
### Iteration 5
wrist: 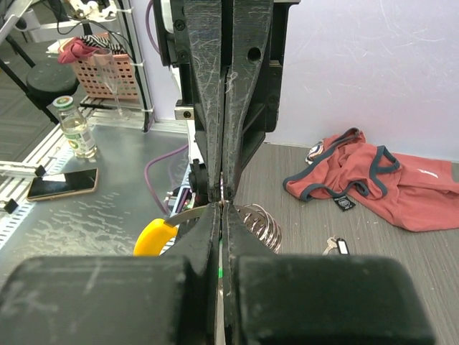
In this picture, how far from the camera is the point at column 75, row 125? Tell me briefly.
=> The camera is 28.6 in from the point at column 75, row 125.
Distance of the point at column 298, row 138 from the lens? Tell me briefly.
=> That's 34.5 in.

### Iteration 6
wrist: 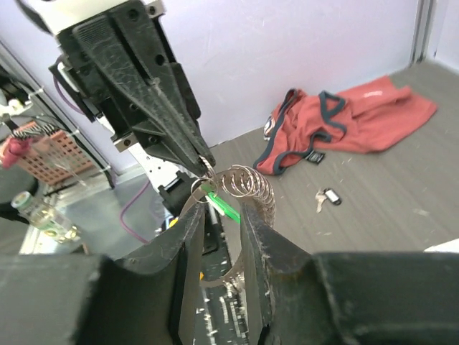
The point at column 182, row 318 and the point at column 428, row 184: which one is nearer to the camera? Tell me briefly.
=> The point at column 182, row 318 is nearer.
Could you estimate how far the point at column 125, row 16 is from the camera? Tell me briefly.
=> Somewhere near 7.1 in.
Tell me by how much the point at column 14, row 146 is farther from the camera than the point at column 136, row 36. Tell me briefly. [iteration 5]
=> About 53.2 in.
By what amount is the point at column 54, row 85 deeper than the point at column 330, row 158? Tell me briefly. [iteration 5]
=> 25.9 in more distance.

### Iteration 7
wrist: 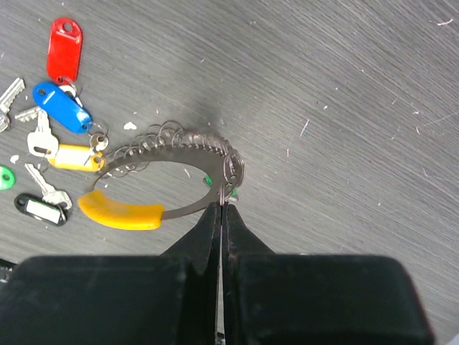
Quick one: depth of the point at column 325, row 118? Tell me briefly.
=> That's 9.9 in.
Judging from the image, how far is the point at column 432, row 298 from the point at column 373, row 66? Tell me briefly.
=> I get 12.3 in.
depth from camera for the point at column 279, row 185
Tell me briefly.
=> Roughly 10.8 in.
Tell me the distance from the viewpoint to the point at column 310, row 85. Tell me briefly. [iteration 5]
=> 29.7 in.
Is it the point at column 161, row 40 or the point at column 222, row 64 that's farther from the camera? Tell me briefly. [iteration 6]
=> The point at column 222, row 64 is farther.
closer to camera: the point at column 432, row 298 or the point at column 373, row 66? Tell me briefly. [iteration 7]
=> The point at column 373, row 66 is nearer.
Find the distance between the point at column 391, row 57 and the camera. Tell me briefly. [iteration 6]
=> It's about 33.1 in away.
